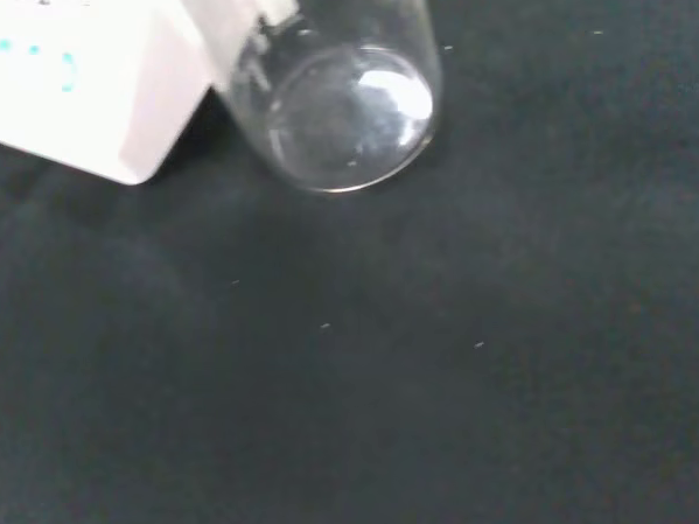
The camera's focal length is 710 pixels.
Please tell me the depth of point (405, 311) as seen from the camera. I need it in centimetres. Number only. 19
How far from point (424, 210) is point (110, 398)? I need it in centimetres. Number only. 11
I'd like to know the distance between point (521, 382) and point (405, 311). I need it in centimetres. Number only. 4
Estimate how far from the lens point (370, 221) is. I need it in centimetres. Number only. 21
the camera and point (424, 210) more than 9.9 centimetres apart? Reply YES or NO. YES
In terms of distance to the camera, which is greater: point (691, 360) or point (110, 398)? point (110, 398)
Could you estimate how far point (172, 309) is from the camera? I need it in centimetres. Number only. 21
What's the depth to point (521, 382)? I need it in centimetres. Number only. 18
